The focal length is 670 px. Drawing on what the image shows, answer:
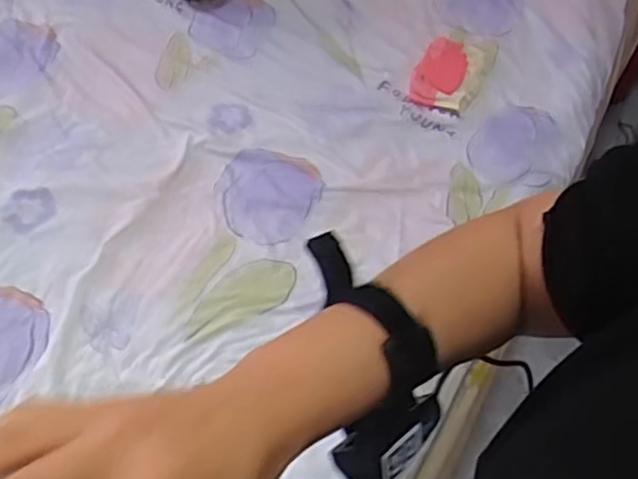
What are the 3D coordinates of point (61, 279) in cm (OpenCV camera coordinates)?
(-38.9, 6.1, 103.6)

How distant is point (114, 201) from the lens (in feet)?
3.634

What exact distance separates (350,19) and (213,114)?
0.348m

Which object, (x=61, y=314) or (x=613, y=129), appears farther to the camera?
(x=613, y=129)

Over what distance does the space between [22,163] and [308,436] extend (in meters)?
1.004

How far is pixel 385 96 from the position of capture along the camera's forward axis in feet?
4.058

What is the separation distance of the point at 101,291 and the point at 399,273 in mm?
746

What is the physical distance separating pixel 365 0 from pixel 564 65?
0.417m

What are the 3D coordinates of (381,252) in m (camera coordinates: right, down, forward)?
(0.096, 0.019, 1.020)

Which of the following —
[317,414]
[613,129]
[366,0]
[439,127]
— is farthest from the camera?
[613,129]

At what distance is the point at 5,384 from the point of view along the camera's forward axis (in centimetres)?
95.7

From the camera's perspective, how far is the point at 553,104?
121.9cm

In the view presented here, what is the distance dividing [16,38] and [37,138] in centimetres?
29.2

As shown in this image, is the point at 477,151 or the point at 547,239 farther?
the point at 477,151

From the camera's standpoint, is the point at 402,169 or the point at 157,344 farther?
the point at 402,169

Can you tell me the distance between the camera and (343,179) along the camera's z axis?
1.135 metres

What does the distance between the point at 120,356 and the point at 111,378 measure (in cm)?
3.5

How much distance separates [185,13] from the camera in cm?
134.6

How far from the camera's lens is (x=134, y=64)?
1.290m

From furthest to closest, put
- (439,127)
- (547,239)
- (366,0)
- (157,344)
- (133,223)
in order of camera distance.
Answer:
1. (366,0)
2. (439,127)
3. (133,223)
4. (157,344)
5. (547,239)

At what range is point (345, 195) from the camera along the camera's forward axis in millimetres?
1115

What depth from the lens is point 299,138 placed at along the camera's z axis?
1.182m

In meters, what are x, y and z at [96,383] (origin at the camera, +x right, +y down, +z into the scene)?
(-0.304, 0.197, 0.937)
